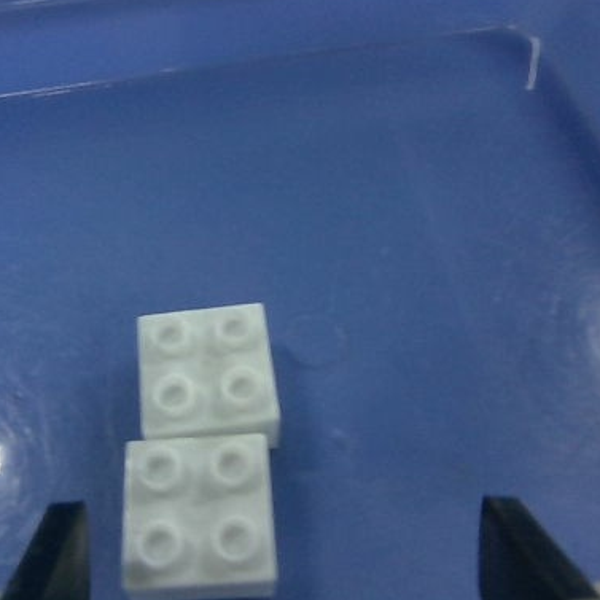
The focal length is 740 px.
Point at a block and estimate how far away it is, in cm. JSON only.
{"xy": [199, 538], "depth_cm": 15.8}
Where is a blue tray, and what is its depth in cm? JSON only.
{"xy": [440, 144], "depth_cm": 24.4}
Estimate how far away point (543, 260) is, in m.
0.22
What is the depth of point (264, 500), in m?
0.16
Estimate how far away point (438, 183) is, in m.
0.23
